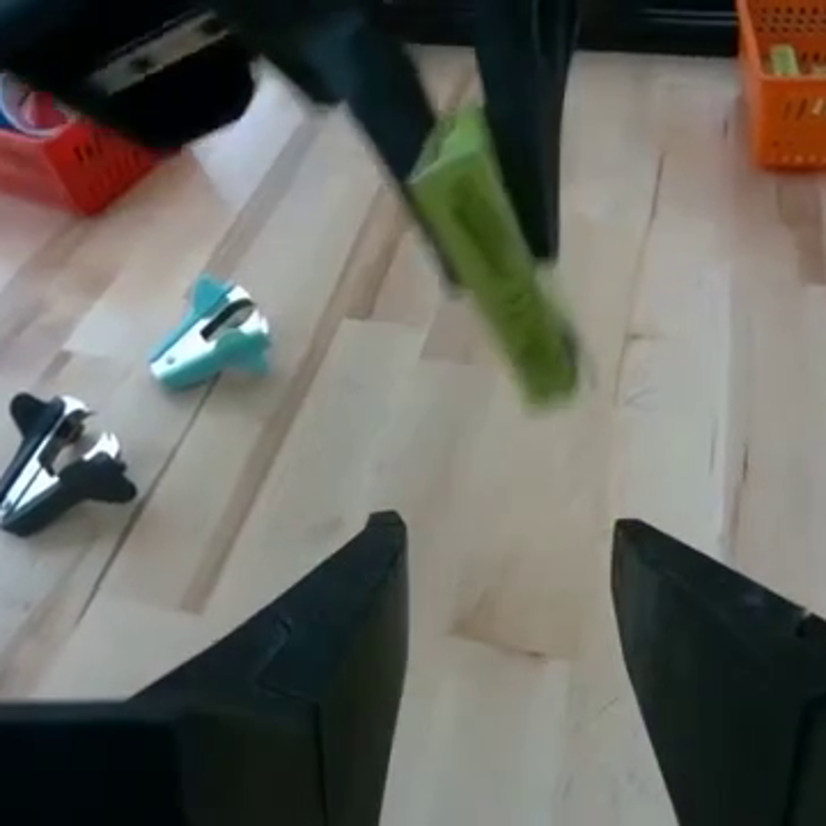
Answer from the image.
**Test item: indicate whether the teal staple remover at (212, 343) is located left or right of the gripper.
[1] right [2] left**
[2] left

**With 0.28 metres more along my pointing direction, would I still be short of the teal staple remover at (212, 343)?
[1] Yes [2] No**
[2] No

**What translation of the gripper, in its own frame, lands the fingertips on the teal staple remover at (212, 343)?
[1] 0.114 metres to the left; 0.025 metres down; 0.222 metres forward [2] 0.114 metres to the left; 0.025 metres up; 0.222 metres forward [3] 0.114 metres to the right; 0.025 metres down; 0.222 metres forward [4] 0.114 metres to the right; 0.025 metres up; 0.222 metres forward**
[1] 0.114 metres to the left; 0.025 metres down; 0.222 metres forward

